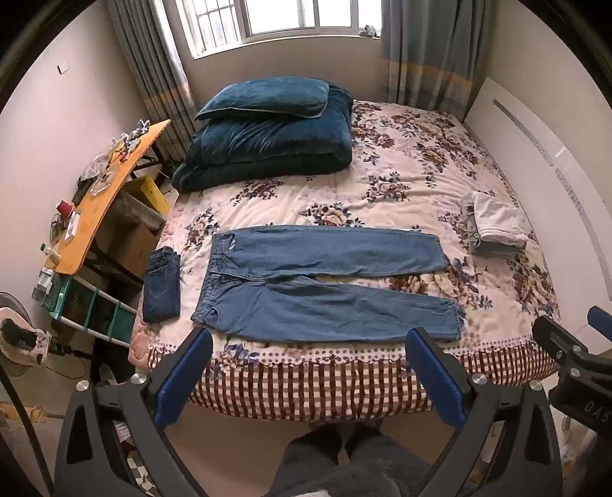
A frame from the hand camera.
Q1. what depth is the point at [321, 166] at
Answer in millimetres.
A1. 909

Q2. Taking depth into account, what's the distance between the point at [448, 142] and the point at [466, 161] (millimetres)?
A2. 169

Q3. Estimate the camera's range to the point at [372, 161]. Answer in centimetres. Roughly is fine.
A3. 98

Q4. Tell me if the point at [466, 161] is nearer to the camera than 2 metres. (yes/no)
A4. yes

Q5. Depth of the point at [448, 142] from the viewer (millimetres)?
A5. 1078

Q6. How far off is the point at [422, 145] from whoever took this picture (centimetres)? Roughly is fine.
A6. 105

